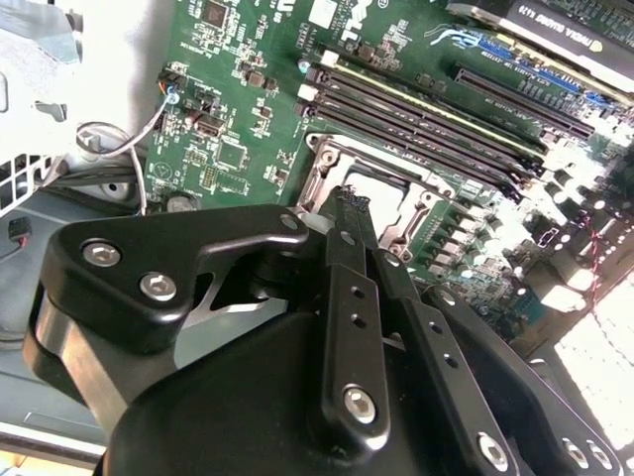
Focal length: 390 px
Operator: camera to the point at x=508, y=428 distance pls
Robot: 9.1 cm.
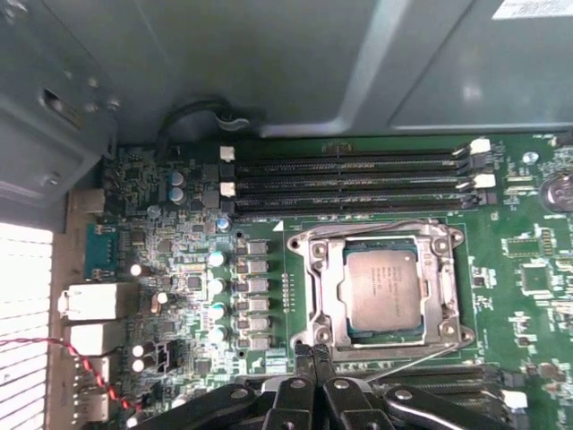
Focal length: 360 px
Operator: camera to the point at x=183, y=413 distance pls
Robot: 8.7 cm.
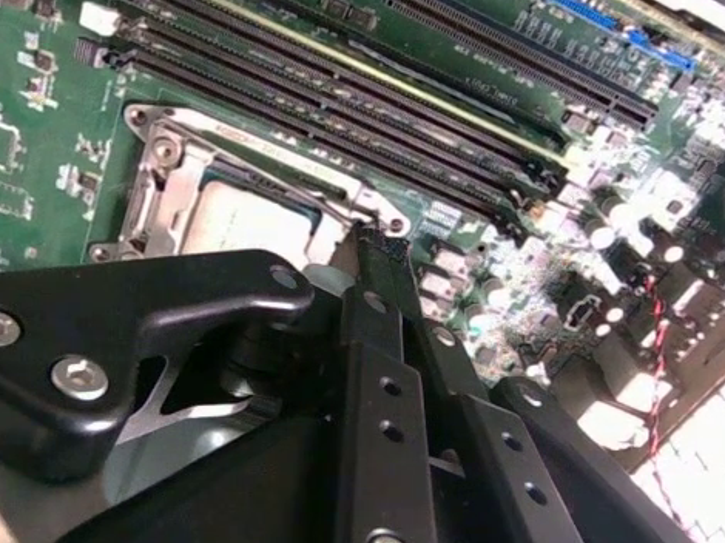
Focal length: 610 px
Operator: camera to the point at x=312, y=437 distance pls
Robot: 8.5 cm.
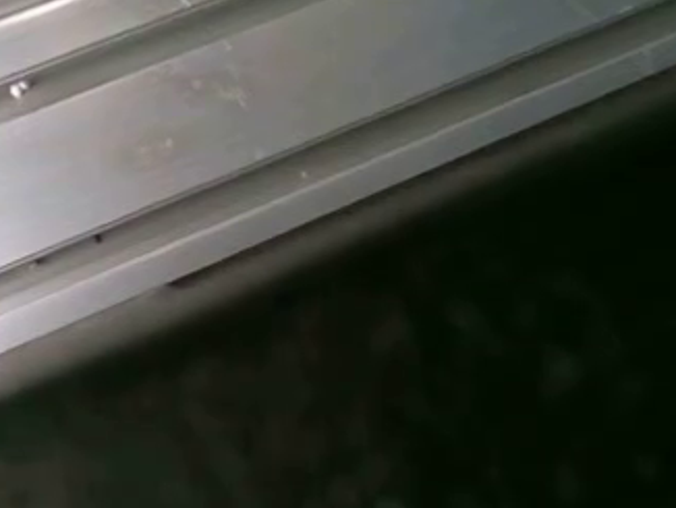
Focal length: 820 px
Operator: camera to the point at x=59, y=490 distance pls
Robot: 15.7 cm.
